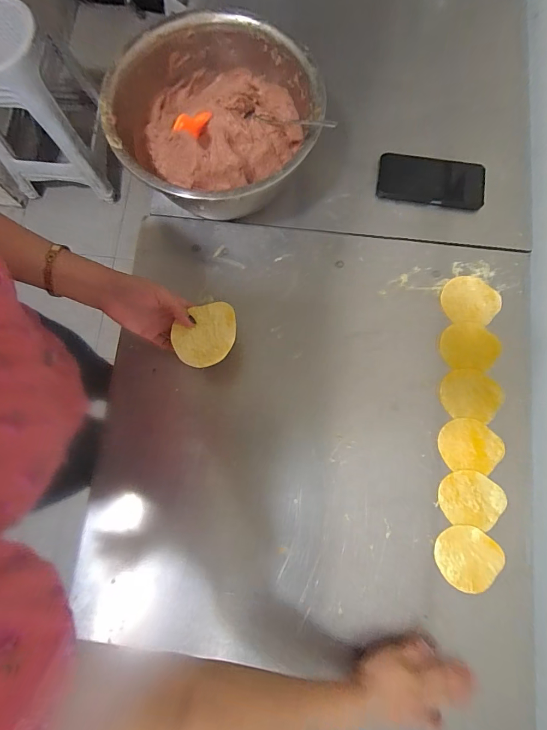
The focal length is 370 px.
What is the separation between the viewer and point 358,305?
0.550 meters

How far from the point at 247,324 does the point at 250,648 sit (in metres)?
0.425

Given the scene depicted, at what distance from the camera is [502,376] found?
1.822 feet

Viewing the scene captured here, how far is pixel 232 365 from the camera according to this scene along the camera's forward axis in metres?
0.542

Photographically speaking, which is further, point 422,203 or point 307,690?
point 422,203

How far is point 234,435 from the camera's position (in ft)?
1.722

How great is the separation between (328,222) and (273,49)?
247 millimetres

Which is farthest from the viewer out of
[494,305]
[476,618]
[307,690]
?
[494,305]

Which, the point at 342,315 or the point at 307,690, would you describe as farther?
the point at 342,315

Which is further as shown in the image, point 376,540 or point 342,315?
point 342,315

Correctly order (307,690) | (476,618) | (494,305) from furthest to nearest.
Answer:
(494,305)
(476,618)
(307,690)

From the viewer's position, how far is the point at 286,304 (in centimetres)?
55.3

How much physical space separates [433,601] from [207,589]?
29.4 centimetres

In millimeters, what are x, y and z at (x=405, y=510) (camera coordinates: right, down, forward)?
(180, 197, 497)

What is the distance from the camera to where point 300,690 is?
36.9 centimetres

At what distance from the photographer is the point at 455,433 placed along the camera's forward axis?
513mm

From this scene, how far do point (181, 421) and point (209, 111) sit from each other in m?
0.422

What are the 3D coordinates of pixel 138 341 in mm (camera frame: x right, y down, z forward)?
(-200, -34, 542)

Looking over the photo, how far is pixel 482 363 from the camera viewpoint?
1.742 ft

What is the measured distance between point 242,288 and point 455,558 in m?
0.475

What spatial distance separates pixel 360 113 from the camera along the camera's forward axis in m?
0.633

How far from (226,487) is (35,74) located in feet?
4.186

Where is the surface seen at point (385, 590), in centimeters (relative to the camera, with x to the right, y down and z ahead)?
(14.6, 29.3, 47.6)
